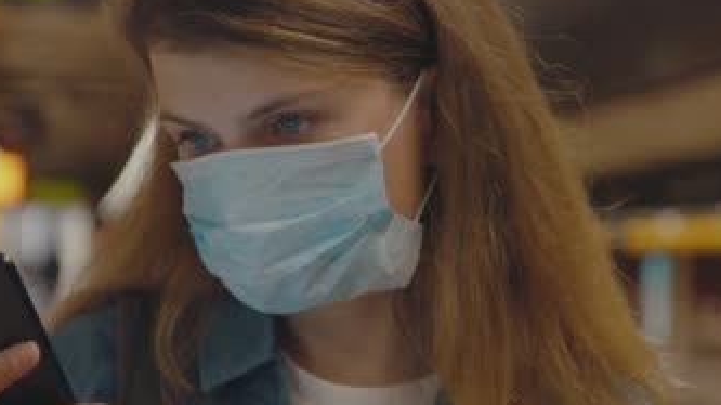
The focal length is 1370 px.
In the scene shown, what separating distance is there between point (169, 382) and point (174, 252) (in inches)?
8.3

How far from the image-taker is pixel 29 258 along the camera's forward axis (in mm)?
31763

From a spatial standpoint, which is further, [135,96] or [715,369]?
[715,369]

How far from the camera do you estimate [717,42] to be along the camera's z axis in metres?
11.2

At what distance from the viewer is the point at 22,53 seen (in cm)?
1265

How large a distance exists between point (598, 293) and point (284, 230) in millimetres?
377

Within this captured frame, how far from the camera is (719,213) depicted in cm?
2514

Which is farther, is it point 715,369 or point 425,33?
point 715,369

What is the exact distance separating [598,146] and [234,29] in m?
16.9

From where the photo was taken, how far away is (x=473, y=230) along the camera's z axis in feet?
5.20

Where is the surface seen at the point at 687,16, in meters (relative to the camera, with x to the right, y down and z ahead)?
(2.41, -1.37, 10.09)

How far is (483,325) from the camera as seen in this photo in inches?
61.0

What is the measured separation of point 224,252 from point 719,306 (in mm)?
27594

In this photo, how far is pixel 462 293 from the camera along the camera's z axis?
1.56 m

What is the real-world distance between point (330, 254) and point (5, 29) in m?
9.87

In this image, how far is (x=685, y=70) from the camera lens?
10946 mm

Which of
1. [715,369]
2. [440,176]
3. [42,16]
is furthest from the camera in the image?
[715,369]

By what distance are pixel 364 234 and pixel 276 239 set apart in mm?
100

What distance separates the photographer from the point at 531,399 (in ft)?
5.02

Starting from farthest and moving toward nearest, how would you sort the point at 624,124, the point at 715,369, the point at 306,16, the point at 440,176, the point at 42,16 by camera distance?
the point at 715,369 > the point at 624,124 > the point at 42,16 > the point at 440,176 > the point at 306,16

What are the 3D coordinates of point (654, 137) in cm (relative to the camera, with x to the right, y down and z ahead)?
(360, -79, 1674)

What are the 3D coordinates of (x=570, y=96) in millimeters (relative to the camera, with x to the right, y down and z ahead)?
(282, -142, 1838)
